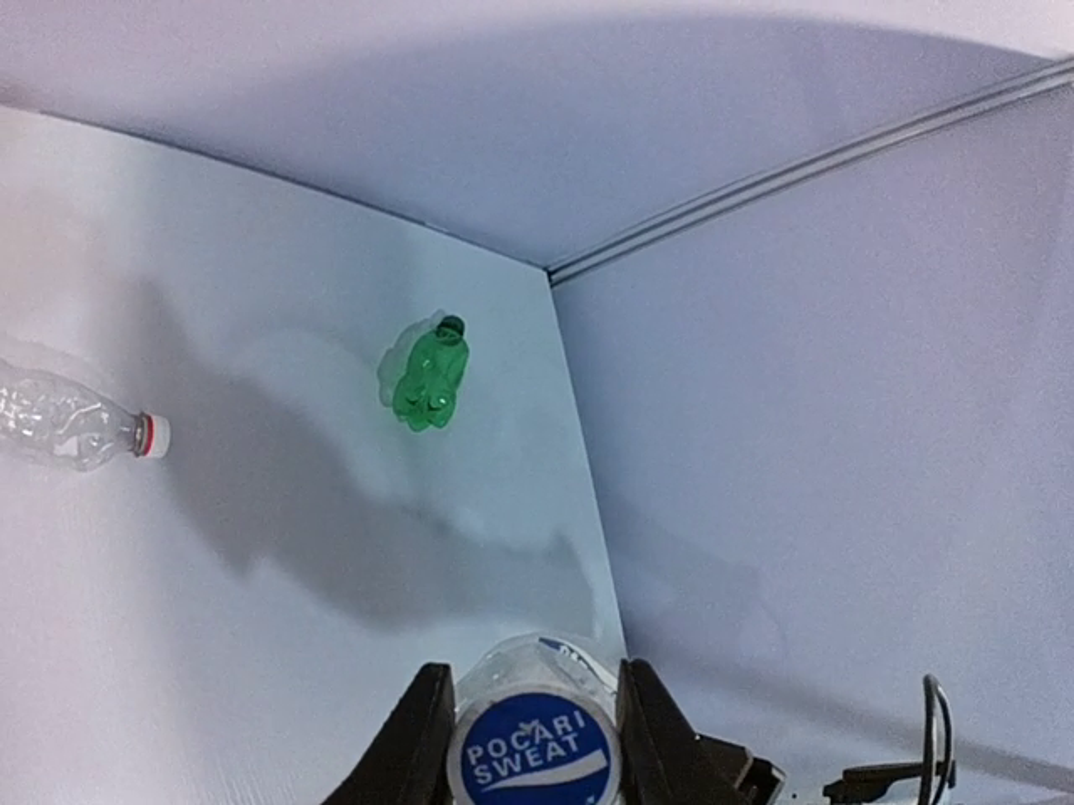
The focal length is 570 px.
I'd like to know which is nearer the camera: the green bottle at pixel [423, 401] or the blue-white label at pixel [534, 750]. The blue-white label.
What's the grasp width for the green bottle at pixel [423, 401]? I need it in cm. About 5.9 centimetres.
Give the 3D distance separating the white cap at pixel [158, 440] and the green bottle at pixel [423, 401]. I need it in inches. About 10.0 inches.
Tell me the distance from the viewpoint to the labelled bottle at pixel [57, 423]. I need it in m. About 0.264 metres.
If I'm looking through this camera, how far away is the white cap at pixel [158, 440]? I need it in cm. About 33.9 centimetres.
